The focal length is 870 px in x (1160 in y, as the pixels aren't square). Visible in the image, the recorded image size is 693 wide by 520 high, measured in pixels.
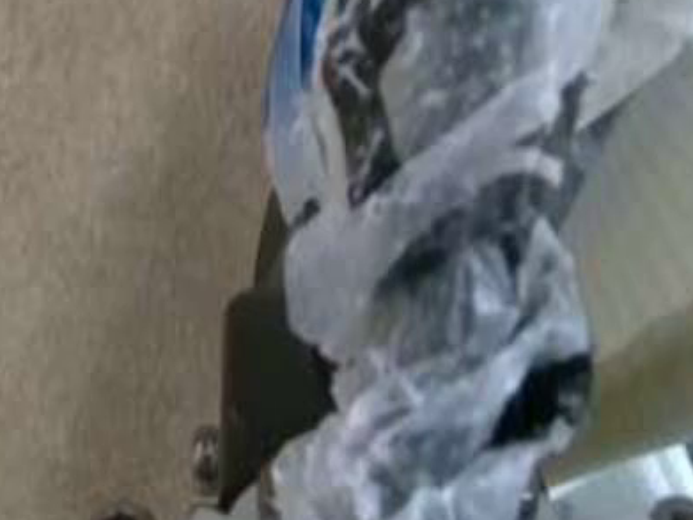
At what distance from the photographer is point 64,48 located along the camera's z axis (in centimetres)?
39.1

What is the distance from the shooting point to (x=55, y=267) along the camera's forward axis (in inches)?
15.03

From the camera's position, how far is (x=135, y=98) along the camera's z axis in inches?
15.96

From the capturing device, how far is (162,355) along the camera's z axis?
40.2cm

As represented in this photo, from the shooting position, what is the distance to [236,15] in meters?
0.429

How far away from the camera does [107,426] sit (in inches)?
15.31

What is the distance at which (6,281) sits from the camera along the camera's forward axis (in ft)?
1.215

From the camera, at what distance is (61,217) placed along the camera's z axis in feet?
1.262

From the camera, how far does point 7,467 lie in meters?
0.365
